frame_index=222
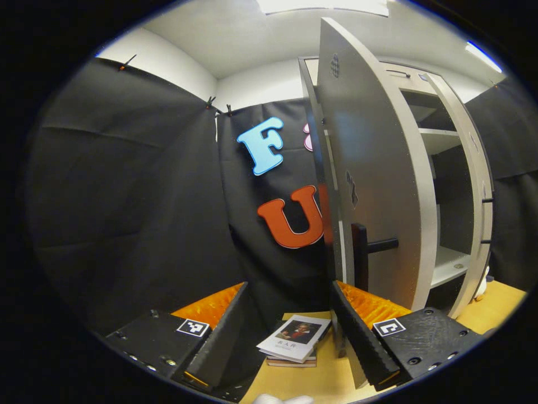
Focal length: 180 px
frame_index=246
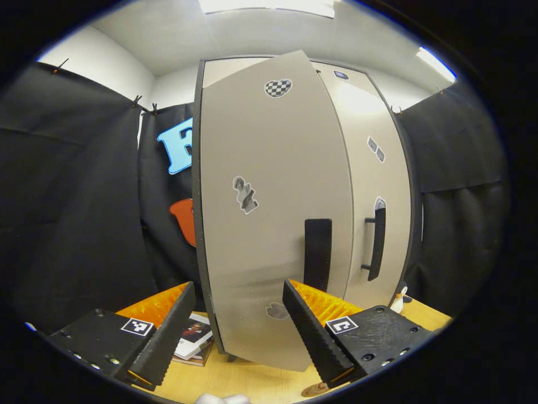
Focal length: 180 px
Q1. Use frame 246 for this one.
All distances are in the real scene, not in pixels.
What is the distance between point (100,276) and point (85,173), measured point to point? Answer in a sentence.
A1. I get 488mm.

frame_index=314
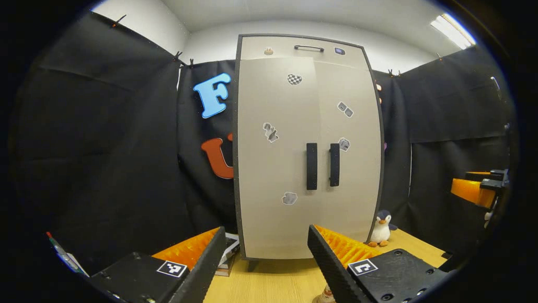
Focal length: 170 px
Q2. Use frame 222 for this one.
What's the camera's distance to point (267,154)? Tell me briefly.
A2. 884mm or so.

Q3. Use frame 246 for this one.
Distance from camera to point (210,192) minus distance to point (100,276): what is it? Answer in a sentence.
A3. That's about -110mm.

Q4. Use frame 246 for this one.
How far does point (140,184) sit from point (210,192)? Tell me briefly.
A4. 723mm or so.

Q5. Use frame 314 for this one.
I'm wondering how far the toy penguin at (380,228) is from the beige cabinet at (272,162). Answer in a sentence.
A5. They're about 695mm apart.

